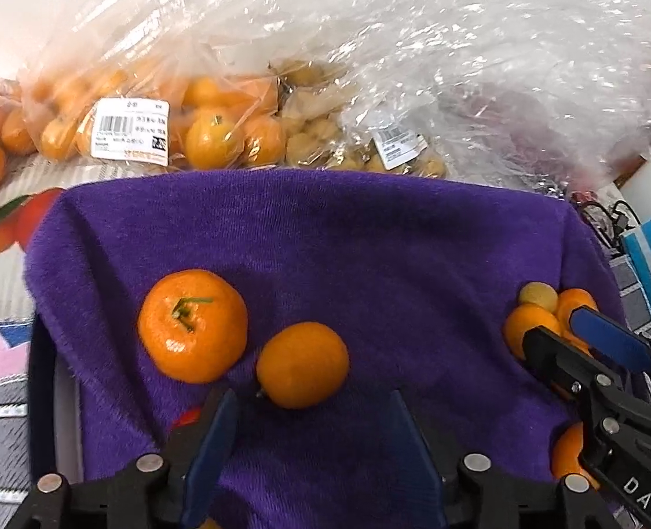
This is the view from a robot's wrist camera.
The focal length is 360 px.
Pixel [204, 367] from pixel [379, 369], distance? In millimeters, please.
78

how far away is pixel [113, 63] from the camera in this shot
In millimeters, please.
159

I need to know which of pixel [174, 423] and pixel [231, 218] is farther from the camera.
pixel [231, 218]

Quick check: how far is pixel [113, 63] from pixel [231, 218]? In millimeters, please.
128

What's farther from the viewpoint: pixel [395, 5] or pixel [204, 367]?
pixel [395, 5]

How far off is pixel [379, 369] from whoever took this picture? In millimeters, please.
156

